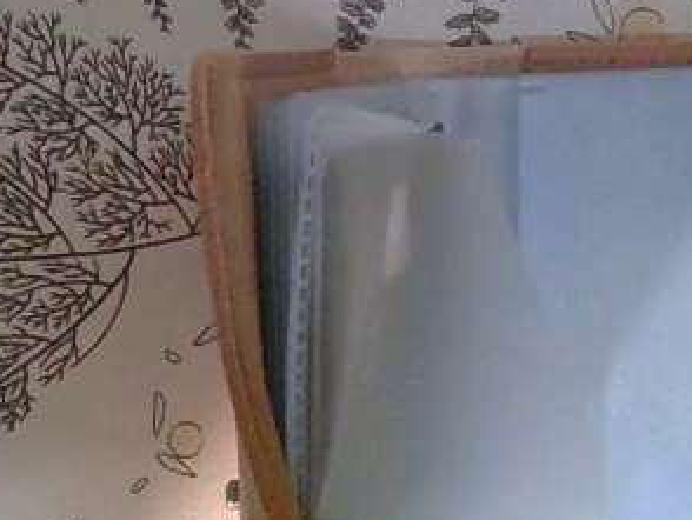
Q: Work out how far pixel column 173, row 342 is from the camera's viewpoint. Answer in millimetres. Format: JSON
A: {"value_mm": 140}
Q: Can you tell how far pixel column 123, row 488 is from the camera? Answer in millimetres. Format: JSON
A: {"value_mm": 141}
Q: From where this photo was taken, how far away is pixel column 262, row 377? Answer in millimetres. Format: JSON
A: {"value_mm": 108}
